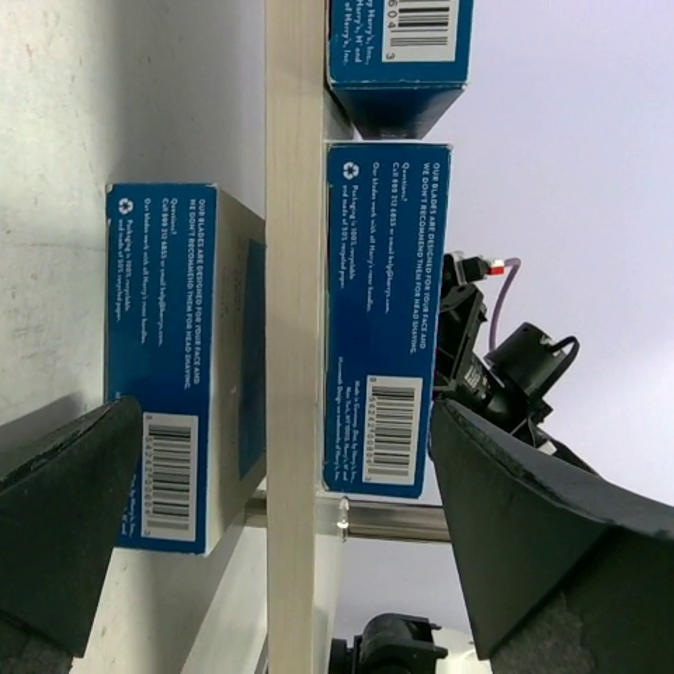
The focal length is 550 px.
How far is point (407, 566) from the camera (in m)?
0.837
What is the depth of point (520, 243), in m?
0.751
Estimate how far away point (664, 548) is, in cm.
5.3
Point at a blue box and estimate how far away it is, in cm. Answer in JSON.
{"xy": [184, 322], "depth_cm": 16.0}
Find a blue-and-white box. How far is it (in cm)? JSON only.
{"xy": [399, 52], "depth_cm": 12.6}
